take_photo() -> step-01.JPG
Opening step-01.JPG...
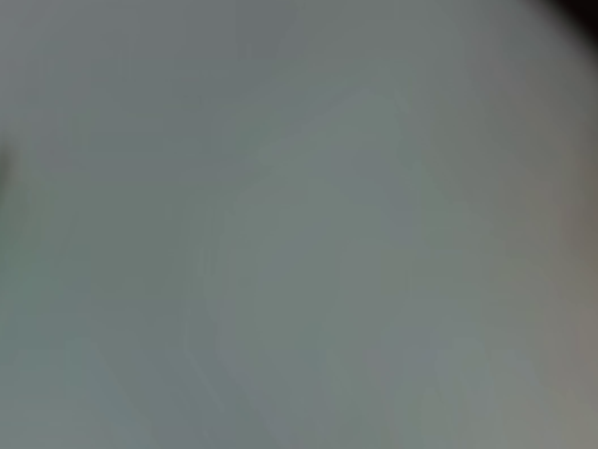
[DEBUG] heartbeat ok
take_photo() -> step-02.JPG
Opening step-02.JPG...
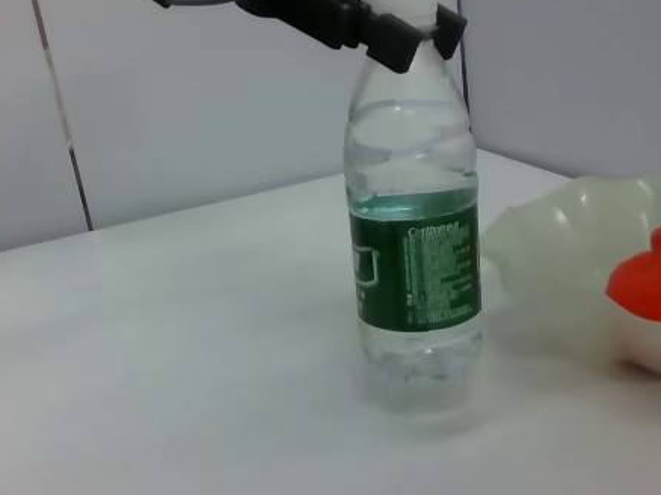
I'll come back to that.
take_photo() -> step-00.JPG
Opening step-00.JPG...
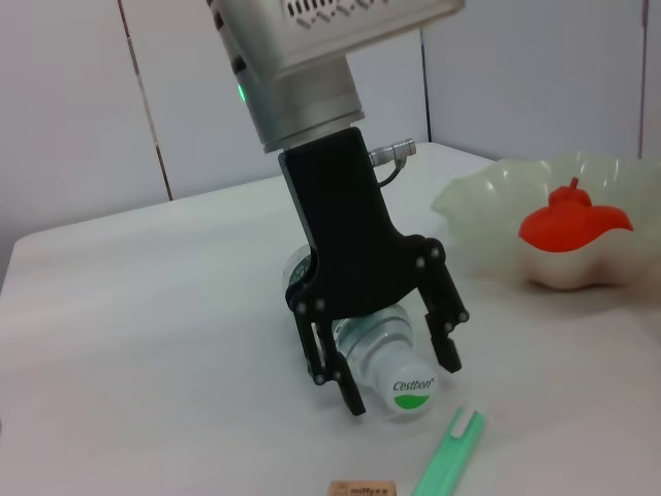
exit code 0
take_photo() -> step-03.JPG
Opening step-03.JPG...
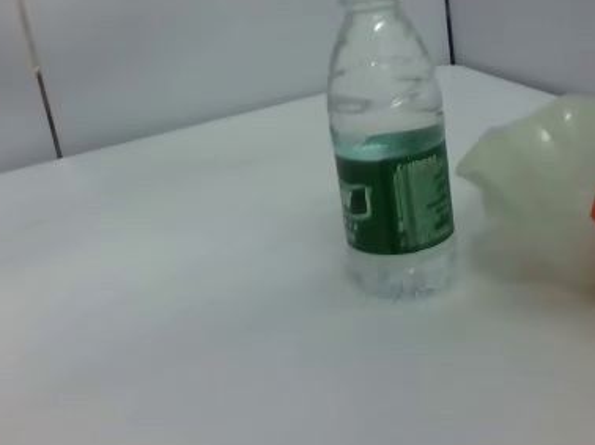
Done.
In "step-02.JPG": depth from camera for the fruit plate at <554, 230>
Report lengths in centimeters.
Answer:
56.3 centimetres
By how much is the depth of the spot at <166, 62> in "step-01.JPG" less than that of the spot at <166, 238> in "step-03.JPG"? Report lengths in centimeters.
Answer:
32.1 centimetres
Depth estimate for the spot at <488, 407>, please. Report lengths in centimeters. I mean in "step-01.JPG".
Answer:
29.1 centimetres
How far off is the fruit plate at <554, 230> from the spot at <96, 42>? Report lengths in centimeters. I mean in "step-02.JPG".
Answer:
45.9 centimetres
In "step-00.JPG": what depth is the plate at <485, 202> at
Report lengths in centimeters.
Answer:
56.5 centimetres
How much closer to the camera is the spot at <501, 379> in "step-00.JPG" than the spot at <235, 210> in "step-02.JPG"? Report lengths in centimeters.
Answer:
46.8 centimetres
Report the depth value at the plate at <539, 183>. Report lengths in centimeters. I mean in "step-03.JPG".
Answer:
55.3 centimetres
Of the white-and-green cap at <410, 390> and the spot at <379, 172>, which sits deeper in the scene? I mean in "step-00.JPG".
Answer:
the spot at <379, 172>
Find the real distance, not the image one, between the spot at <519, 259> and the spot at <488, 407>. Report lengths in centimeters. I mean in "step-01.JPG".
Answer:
3.6 centimetres
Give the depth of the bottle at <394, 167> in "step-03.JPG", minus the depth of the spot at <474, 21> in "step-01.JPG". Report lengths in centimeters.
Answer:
14.5 centimetres
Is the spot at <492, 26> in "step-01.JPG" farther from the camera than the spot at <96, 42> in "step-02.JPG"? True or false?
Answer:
false
